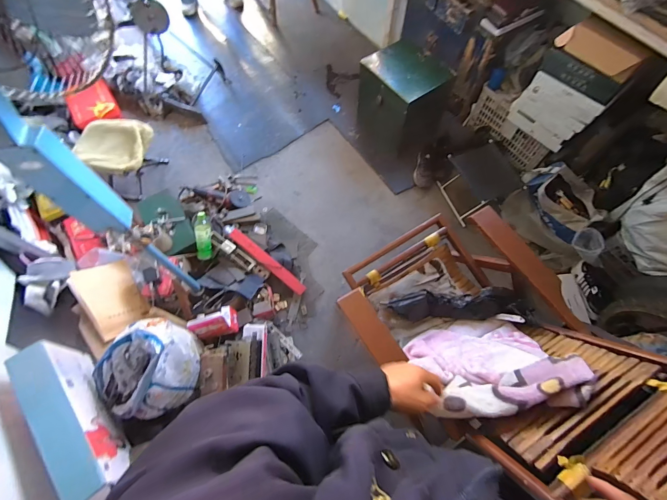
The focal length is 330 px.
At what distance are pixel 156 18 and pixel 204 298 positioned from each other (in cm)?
120.3

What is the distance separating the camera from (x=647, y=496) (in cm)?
47.5

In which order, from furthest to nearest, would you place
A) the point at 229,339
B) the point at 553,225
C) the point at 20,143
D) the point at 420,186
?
the point at 420,186
the point at 553,225
the point at 229,339
the point at 20,143

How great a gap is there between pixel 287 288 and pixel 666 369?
1.10m

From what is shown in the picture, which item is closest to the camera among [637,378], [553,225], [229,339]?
[637,378]

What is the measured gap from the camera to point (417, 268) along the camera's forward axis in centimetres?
114.4

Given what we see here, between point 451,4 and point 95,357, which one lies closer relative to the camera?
point 95,357

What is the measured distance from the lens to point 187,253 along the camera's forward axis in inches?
49.98

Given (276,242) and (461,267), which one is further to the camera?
(276,242)

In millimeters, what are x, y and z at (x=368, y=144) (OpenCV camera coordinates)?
(174, -517, 1605)

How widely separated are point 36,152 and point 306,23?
183.5cm

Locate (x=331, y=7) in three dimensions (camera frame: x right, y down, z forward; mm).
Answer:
(-12, -1357, 1832)

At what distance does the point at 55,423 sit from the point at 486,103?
1873 millimetres

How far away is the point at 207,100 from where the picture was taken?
1656 mm

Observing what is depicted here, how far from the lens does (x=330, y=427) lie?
39.1cm

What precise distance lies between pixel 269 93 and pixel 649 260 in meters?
1.73

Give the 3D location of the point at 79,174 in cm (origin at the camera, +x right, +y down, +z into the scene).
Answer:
(-50.1, -14.9, 64.8)

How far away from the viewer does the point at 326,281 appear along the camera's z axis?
137.8 cm

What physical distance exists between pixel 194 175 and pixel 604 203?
1685 mm

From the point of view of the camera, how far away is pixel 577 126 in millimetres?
1171

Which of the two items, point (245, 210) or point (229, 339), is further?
point (245, 210)

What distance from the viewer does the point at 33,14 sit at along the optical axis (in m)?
0.47

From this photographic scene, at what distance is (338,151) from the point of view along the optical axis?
1.63 m
